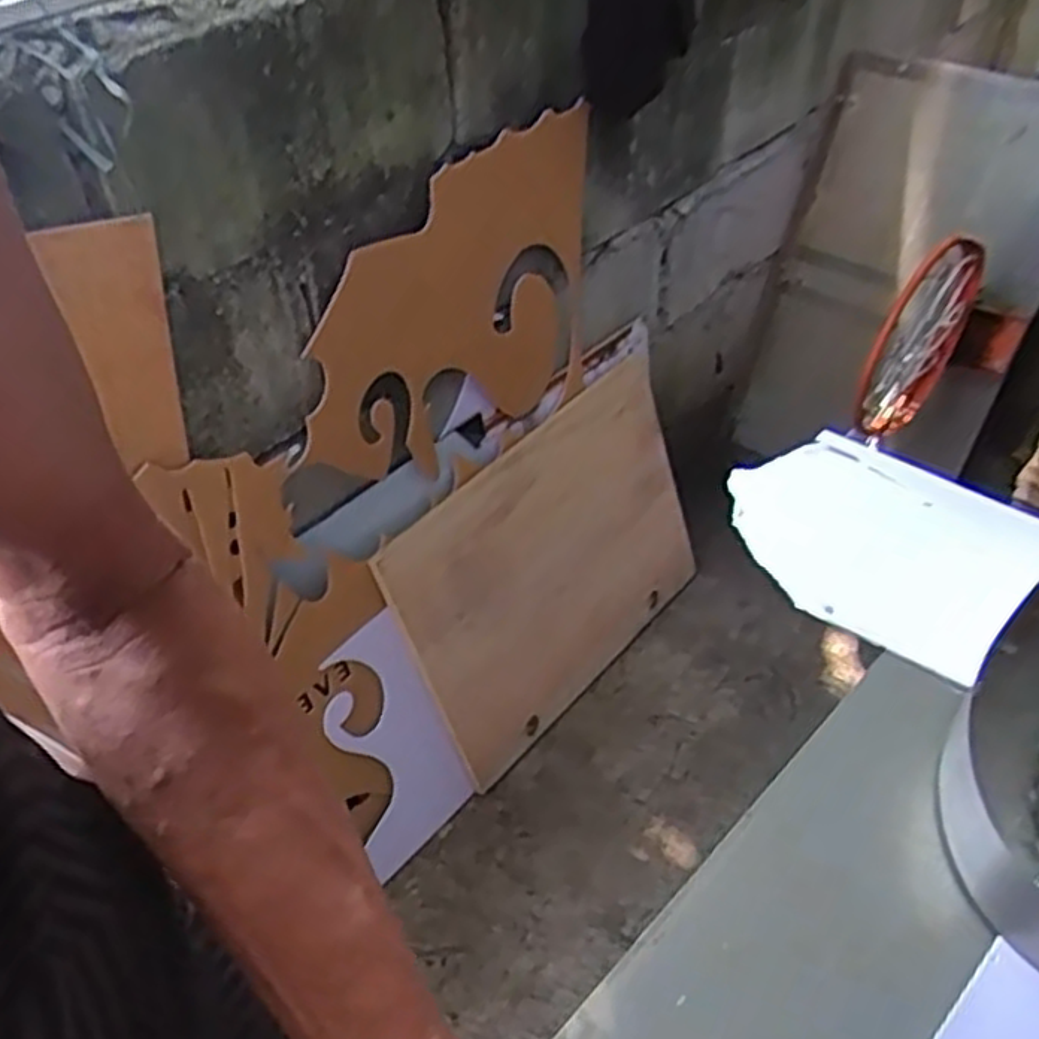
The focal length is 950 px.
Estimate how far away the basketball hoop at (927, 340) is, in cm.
144.1
